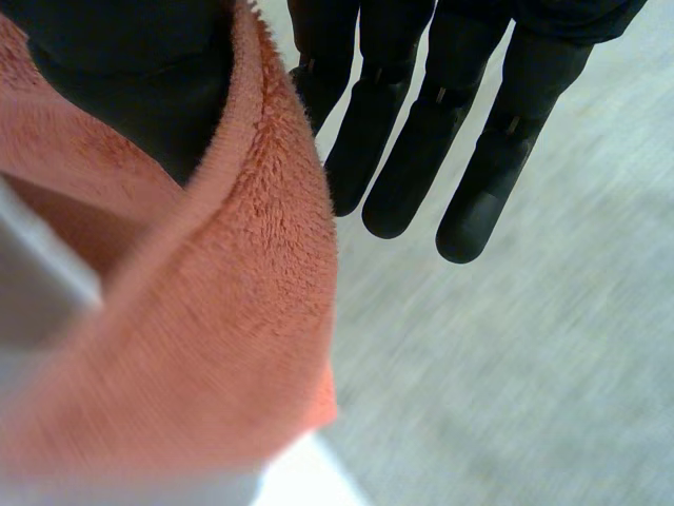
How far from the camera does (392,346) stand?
0.594 m

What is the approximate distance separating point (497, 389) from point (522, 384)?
0.108 ft

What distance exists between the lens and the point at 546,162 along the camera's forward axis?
0.587m

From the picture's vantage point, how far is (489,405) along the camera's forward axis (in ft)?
1.802

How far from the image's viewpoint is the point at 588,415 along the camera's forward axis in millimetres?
519

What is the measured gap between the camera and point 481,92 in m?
0.629

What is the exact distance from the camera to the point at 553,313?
550 mm

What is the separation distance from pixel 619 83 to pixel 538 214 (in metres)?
0.220

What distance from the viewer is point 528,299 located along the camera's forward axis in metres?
0.560

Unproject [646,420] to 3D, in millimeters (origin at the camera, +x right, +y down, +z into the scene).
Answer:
(383, 209, 503)

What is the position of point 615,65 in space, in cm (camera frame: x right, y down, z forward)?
(40.3, -26.2, 58.6)

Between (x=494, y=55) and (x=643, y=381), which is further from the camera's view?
(x=494, y=55)

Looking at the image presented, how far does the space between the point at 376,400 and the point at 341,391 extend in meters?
0.051

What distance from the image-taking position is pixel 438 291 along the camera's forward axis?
59.1 centimetres

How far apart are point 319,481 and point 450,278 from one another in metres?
0.316

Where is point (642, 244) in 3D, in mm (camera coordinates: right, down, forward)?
(406, -7, 539)

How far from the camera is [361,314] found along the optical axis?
2.010 feet

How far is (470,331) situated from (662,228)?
0.925 feet

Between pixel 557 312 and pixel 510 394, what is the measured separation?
0.126m
